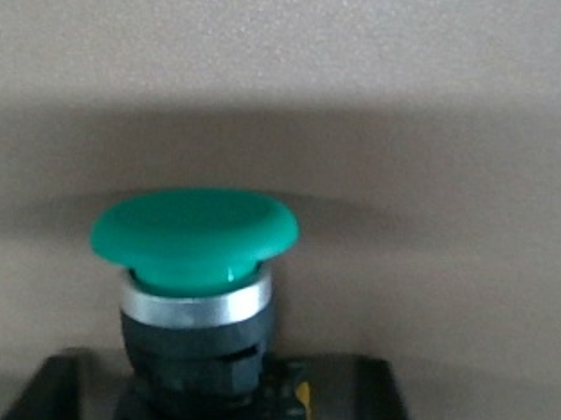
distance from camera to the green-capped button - 12.5 cm
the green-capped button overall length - 3.7 cm
